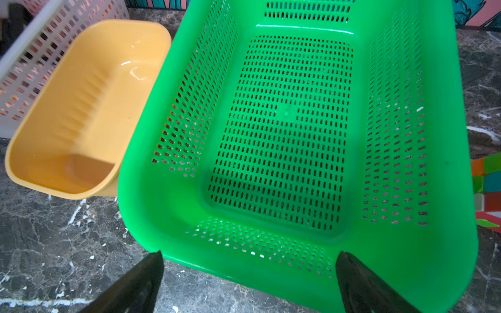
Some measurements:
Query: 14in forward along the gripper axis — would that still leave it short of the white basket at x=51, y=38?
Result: No
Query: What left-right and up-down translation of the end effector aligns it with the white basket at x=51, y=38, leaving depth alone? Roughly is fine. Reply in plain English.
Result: Correction is 11in to the left and 5in up.
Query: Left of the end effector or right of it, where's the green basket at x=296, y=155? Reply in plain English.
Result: Right.
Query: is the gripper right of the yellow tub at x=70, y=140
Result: Yes
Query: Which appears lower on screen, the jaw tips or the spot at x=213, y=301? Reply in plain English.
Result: In the image, the spot at x=213, y=301 appears lower than the jaw tips.
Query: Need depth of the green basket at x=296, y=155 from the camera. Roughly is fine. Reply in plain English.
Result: 9in from the camera.
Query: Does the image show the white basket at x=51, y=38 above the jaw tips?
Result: Yes.
